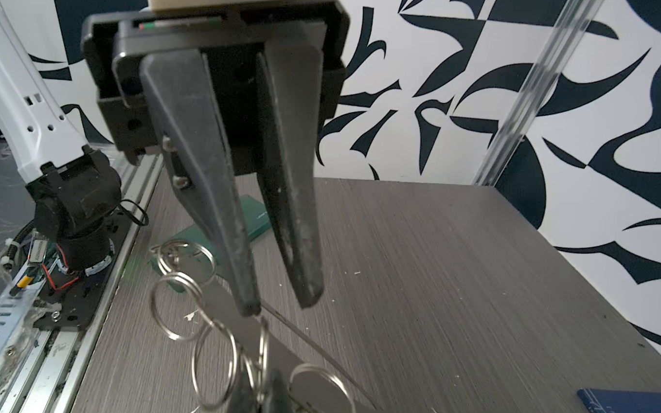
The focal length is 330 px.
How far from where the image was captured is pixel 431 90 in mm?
722

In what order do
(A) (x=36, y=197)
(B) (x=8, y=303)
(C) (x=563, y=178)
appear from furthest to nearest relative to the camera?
(C) (x=563, y=178)
(B) (x=8, y=303)
(A) (x=36, y=197)

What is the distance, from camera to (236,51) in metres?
0.113

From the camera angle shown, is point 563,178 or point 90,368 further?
point 563,178

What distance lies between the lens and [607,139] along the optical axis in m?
0.644

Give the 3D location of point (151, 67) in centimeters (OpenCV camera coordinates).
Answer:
(-5.9, -4.3, 9.8)

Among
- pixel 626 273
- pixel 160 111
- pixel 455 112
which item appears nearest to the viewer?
pixel 160 111

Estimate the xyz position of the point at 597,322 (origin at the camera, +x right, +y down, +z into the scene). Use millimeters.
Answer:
(357, 149, 552)

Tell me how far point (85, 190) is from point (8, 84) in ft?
0.389

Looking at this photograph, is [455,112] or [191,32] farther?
[455,112]

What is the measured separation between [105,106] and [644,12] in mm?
768

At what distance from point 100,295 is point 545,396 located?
53.2 centimetres

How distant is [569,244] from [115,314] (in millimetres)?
749

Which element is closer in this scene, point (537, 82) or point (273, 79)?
point (273, 79)

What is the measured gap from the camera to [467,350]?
1.480ft

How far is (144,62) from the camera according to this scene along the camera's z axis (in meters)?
0.099

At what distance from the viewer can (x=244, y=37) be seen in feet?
0.376

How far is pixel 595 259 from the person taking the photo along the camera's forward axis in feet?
2.133

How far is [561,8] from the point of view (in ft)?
2.232

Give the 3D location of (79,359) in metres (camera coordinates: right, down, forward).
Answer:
(-0.266, 0.154, 0.302)

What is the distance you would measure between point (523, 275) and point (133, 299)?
1.912 ft

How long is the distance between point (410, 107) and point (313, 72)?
654mm

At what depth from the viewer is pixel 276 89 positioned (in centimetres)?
11.0
